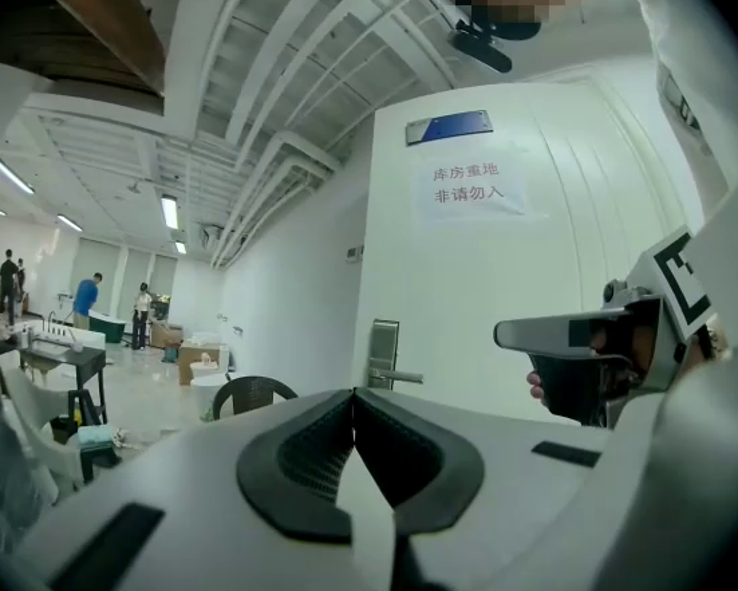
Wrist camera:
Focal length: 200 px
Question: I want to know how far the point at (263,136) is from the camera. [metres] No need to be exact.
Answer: 1.3 m

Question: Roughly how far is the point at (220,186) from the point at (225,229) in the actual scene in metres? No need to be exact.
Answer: 0.7 m

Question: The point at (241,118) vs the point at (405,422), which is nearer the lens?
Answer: The point at (405,422)

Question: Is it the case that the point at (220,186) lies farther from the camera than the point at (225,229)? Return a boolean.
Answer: False

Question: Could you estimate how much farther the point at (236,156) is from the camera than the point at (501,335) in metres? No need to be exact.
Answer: 1.1 m

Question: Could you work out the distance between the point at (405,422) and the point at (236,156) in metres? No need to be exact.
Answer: 2.1 m

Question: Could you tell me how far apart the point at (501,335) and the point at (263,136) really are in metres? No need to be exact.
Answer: 2.0 m

